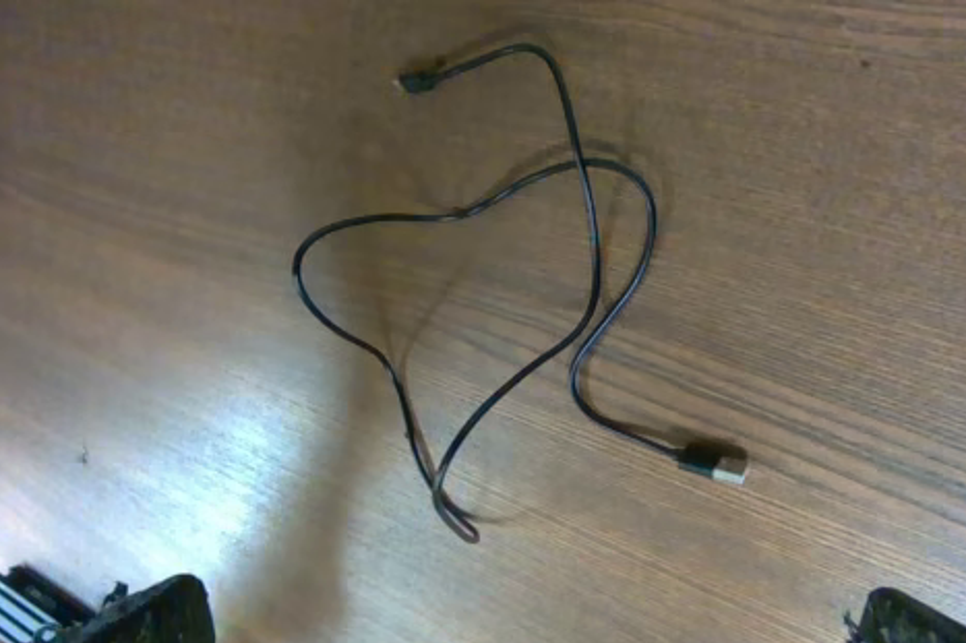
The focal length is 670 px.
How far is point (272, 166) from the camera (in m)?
0.388
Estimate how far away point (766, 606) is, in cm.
30.3
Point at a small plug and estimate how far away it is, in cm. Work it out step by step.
Position in the image: (708, 457)
Endpoints: (680, 454), (747, 467)
Span in the image = √((747 − 680)² + (467 − 454)²) = 68 px
True span ≈ 2.9 cm
Distance = focal length × true span / span in the image = 670 × 2.9 / 68 = 28.6 cm
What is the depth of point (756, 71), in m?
0.270
